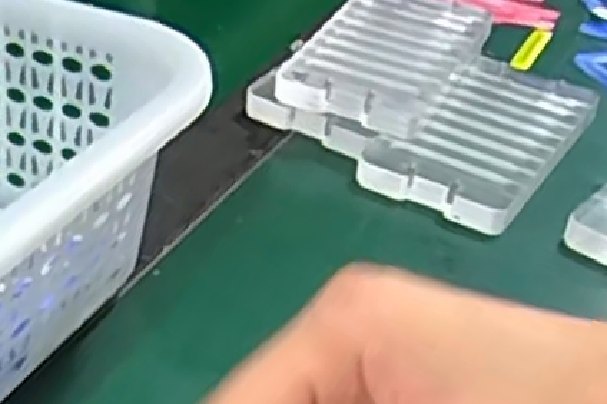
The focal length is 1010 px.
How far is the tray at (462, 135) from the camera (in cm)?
44.3
